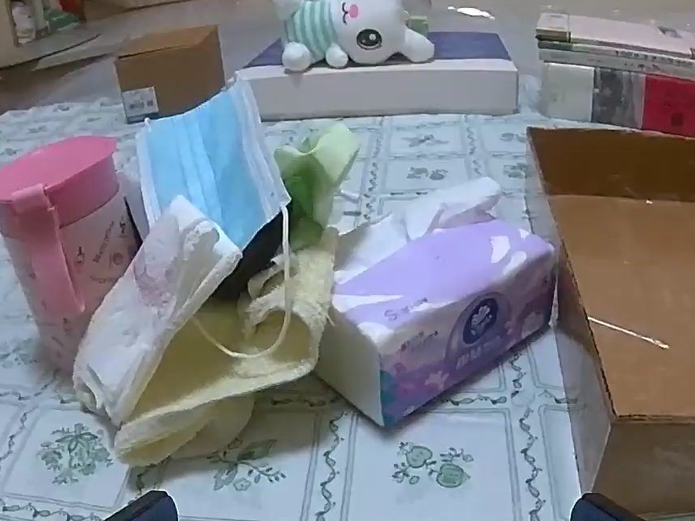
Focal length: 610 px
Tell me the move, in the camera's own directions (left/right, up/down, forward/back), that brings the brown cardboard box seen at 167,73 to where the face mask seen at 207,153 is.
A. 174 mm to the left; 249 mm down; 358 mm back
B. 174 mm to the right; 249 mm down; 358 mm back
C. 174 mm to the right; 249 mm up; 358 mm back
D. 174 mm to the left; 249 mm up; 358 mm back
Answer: B.
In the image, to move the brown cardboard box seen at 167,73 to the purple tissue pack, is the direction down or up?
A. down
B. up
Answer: A.
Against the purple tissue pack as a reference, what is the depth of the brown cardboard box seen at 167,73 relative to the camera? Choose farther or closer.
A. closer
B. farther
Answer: B.
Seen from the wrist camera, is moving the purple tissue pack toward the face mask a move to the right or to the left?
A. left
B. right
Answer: A.
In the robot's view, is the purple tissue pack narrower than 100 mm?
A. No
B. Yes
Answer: B.
